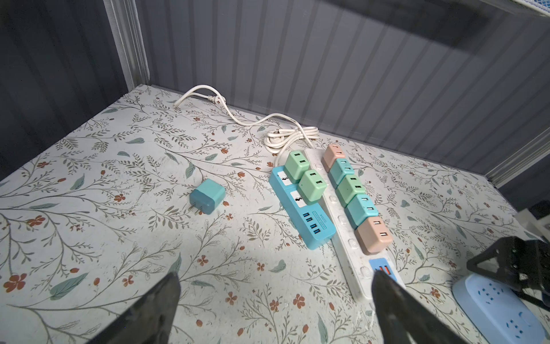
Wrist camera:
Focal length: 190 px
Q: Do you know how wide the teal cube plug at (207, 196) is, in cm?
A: Roughly 5 cm.
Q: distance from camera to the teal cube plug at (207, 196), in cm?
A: Looks like 31 cm.
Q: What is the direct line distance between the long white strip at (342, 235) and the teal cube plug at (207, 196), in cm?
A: The distance is about 23 cm.
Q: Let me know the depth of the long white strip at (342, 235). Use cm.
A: The depth is 32 cm.
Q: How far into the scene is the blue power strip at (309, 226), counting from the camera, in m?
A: Approximately 0.32 m.
